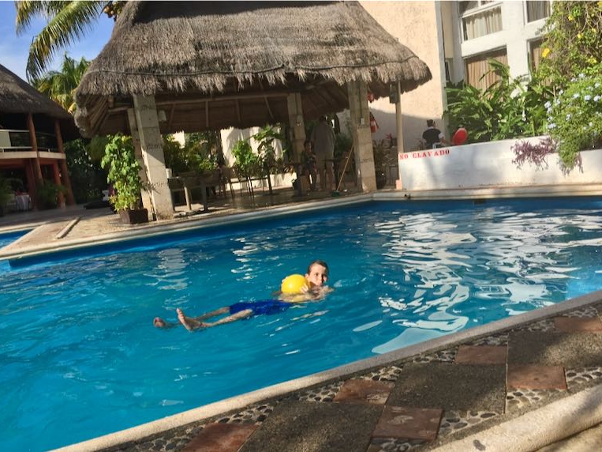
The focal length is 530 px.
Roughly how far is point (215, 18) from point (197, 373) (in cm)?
928

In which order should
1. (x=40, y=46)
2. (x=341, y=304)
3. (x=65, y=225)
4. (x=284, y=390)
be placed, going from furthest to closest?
(x=40, y=46), (x=65, y=225), (x=341, y=304), (x=284, y=390)

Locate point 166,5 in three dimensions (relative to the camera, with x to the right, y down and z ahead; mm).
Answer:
(-2878, -4733, 11416)

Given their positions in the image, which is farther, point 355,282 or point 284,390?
point 355,282

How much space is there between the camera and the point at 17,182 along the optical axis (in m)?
25.7

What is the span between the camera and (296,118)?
14831 millimetres

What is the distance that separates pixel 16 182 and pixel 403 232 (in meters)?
23.3

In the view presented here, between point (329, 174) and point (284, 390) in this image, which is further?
point (329, 174)

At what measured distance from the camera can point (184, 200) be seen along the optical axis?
16.4 m

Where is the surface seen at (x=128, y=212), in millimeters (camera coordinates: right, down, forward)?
(-3466, -261, 10680)

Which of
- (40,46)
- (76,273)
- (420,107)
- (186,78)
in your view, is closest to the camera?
(76,273)

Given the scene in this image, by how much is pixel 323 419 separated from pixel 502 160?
9.03 m

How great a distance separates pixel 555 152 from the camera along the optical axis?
30.3 feet

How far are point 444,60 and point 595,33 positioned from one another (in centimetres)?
524

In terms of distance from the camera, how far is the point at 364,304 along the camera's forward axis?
17.4ft

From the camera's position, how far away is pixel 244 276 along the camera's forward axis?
6.71m

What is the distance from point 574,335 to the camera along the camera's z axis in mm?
2742

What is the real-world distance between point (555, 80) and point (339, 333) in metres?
10.8

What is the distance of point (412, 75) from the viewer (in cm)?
1119

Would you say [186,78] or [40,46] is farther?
[40,46]

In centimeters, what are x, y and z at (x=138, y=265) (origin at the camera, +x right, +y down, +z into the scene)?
(-242, 59, 794)

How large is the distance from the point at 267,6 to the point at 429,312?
948 centimetres

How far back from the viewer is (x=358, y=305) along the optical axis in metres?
5.30
